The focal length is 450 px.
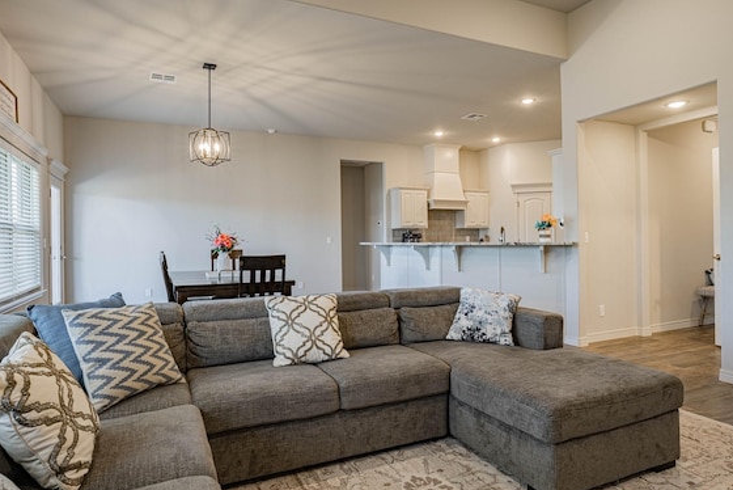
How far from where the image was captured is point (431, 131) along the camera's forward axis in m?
7.30

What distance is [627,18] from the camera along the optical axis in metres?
4.01

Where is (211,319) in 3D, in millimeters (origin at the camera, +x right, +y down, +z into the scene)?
(-900, 428, 2630)

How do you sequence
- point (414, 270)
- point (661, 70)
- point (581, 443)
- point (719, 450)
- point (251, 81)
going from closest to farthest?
point (581, 443), point (719, 450), point (661, 70), point (251, 81), point (414, 270)

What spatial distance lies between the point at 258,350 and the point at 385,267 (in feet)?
15.2

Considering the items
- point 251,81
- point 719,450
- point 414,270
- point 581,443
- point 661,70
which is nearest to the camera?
point 581,443

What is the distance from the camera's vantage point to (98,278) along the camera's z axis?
6.27 meters

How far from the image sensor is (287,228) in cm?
736

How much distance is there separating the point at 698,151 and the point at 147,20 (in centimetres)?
609

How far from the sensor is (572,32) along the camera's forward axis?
446 centimetres

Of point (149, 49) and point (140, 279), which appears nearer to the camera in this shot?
point (149, 49)

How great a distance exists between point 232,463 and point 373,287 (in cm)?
670

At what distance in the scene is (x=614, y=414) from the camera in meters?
2.00

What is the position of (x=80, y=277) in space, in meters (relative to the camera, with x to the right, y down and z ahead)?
(-3.90, 0.44, 6.17)

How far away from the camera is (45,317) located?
212 cm

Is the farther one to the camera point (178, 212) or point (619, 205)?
point (178, 212)

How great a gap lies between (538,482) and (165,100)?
550 centimetres

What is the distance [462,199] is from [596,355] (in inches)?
237

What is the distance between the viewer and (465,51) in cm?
415

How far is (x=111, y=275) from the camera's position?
6.35 metres

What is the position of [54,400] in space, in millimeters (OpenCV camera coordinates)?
(-954, 473, 1387)

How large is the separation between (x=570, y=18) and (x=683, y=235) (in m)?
2.89

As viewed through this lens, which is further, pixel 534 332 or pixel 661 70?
pixel 661 70
